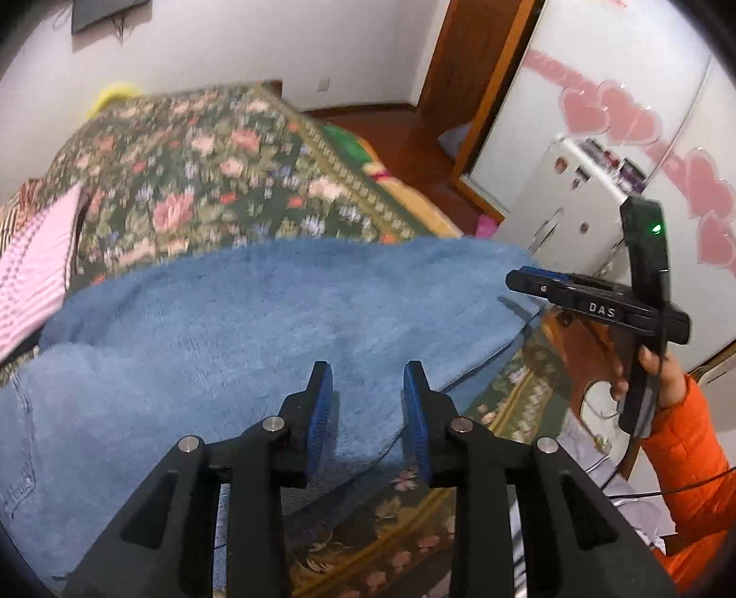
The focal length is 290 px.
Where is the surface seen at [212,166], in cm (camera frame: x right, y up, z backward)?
(-21.4, 18.3, -32.4)

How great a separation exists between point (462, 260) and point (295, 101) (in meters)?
1.738

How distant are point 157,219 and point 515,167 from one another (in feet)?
4.270

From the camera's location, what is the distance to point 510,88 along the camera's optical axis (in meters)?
0.861

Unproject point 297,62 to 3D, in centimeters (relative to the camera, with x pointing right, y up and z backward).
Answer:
(-41.4, 136.8, -121.3)

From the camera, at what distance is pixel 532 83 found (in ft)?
2.537

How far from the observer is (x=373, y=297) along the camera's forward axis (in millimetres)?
223

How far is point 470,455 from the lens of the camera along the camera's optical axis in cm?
6.2

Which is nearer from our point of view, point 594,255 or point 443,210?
point 594,255

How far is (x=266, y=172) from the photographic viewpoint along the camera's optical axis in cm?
36.0

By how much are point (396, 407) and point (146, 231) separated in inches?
13.33

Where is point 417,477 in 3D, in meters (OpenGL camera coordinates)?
(0.026, -0.095, -0.131)

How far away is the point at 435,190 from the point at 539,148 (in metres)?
0.575

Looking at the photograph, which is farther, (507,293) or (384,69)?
(384,69)

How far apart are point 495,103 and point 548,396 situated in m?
1.226

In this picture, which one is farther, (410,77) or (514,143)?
(410,77)

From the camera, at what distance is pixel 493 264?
319mm

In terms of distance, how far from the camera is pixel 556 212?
696 millimetres

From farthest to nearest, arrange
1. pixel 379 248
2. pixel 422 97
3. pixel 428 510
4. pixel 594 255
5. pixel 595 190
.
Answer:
pixel 422 97
pixel 594 255
pixel 595 190
pixel 379 248
pixel 428 510

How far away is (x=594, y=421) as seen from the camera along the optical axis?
2.538 feet

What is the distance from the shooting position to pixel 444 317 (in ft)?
0.763

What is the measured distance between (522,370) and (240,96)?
2.228ft

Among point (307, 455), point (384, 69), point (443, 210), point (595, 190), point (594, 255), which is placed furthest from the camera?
point (384, 69)
